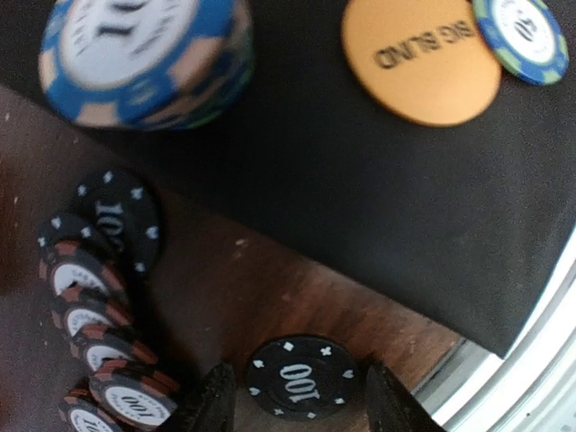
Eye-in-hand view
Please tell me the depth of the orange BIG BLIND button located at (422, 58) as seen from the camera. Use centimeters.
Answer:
6.9 centimeters
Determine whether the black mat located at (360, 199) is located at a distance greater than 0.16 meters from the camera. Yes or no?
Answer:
No
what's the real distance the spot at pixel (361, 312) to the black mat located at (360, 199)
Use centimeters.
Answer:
3.6 centimeters
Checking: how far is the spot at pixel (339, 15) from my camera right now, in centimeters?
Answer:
7.0 centimeters
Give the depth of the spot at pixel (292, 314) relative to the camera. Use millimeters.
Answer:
89 millimeters
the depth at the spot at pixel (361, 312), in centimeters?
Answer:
8.9 centimeters
